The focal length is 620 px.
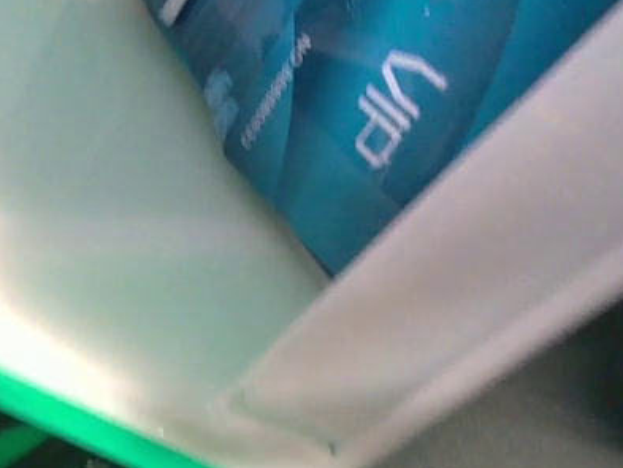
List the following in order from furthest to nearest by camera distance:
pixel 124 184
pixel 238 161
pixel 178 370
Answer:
1. pixel 238 161
2. pixel 124 184
3. pixel 178 370

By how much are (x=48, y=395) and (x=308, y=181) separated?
0.069 meters

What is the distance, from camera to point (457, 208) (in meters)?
0.082

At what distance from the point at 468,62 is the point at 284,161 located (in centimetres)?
4.3

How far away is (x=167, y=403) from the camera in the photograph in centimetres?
9.7

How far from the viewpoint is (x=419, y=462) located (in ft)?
0.428

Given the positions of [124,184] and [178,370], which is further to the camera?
[124,184]

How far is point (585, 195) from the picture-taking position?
78 millimetres

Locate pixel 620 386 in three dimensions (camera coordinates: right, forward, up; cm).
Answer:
(5.1, 10.6, -2.5)

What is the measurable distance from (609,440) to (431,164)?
0.056m

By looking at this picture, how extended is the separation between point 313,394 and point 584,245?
44 millimetres

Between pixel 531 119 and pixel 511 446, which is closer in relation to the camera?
pixel 531 119

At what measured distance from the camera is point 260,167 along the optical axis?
141mm

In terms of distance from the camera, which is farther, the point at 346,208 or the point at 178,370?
the point at 346,208

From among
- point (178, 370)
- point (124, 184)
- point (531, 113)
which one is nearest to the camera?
point (531, 113)

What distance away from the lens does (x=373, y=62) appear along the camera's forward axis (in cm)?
12.2

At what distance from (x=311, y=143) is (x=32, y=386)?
7.3cm

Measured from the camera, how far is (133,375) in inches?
3.73

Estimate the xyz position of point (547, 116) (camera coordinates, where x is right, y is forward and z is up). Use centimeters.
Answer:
(2.7, 7.5, 1.3)

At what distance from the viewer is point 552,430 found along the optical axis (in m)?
0.113

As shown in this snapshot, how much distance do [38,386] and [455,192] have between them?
0.066 m

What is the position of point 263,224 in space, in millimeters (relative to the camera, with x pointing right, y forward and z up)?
(-11, 140, 2)

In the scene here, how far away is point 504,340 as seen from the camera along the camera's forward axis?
88mm
